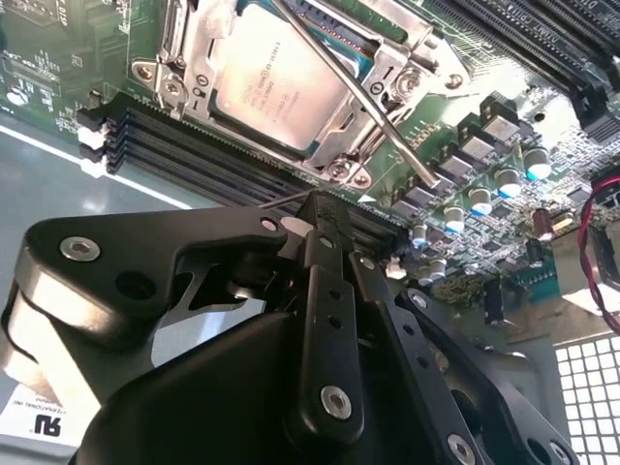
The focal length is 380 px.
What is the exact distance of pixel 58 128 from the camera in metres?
0.176

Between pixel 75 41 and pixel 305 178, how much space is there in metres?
0.101

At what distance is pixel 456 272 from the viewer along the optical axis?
209 millimetres

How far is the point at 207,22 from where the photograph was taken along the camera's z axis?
11.4 centimetres

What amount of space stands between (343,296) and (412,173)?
82 mm

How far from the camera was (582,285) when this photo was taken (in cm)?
15.0

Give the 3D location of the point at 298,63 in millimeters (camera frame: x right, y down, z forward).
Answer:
(-3, -52, 119)

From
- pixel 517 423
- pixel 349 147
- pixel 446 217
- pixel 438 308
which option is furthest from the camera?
pixel 446 217

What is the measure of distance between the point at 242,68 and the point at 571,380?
18.6 cm

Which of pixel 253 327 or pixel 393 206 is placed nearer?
pixel 253 327

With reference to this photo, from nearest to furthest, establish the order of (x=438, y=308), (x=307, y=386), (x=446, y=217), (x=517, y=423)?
(x=307, y=386) < (x=517, y=423) < (x=438, y=308) < (x=446, y=217)

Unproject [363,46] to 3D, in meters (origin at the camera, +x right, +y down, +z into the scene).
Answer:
(0.016, -0.055, 0.113)

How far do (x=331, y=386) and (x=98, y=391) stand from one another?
3.8 centimetres

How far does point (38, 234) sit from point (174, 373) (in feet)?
0.114

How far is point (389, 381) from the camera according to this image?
0.078 meters

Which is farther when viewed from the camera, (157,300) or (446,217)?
(446,217)

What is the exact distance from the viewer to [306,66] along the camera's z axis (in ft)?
0.390

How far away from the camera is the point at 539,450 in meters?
0.081

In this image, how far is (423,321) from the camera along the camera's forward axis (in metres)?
0.112

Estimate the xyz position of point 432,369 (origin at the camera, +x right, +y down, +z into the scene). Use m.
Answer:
(0.026, 0.029, 0.082)

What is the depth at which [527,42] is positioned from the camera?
10.6 cm
